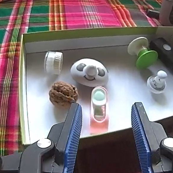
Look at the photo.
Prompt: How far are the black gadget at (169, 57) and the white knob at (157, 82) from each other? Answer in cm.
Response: 5.4 centimetres

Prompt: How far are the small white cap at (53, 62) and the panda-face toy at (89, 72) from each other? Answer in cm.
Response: 4.3 centimetres

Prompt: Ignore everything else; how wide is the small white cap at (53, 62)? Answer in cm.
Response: 2.2 centimetres

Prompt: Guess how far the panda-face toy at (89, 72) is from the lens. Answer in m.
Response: 0.204 metres

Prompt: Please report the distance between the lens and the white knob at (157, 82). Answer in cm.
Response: 21.6 centimetres

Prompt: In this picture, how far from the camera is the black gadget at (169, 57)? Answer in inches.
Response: 9.8 inches

